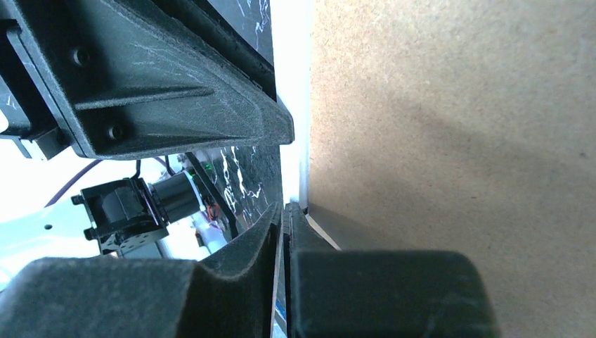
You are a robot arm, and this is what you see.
Please report the distance between the lens and the spot at pixel [521, 98].
62mm.

Which is nearer to us in this shot, the spot at pixel [72, 208] or the spot at pixel [319, 111]?
The spot at pixel [319, 111].

Estimate the distance that separates the spot at pixel [72, 208] and the spot at pixel [319, 111].
347mm.

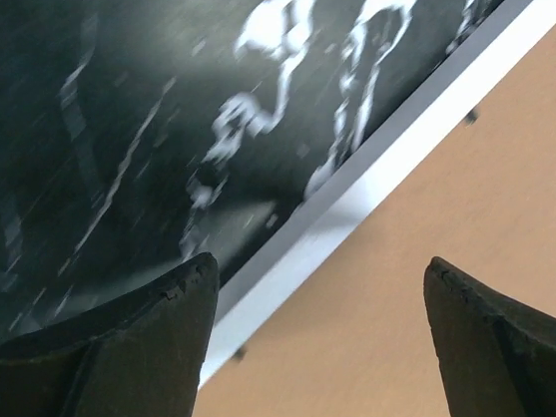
Please report the distance between the lens and the spot at pixel [178, 66].
134mm.

Which is nearer to us in this shot, the spot at pixel [159, 301] or the spot at pixel [240, 99]?
The spot at pixel [159, 301].

Estimate the distance that separates the spot at pixel [349, 282] and the spot at pixel [240, 99].
89mm.

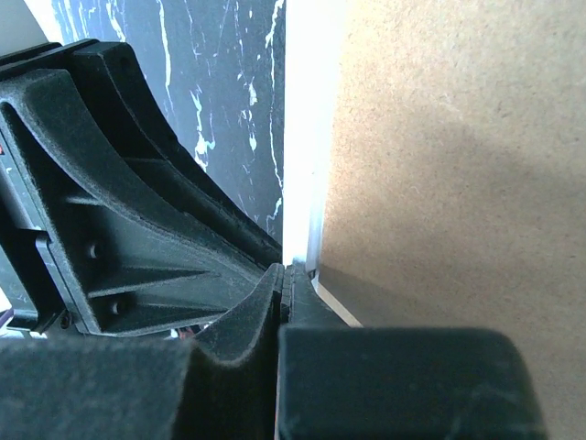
Please report the distance between the lens and the spot at pixel [307, 65].
111mm.

Which is nearer to us in this shot, the spot at pixel [272, 231] or the spot at pixel [23, 18]?
The spot at pixel [23, 18].

Estimate the distance that separates the spot at pixel [307, 65] and the spot at pixel [541, 258].
76mm.

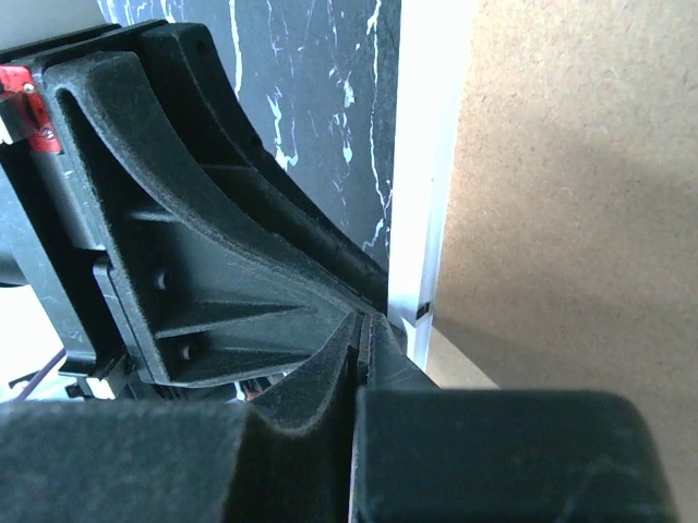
Please report the distance between the lens and the spot at pixel [143, 140].
119mm.

Which is nearer to us in this shot, the spot at pixel [322, 168] or the spot at pixel [108, 411]?
The spot at pixel [108, 411].

Estimate the distance that separates the spot at pixel [187, 233] and the spot at pixel [322, 168].
74mm.

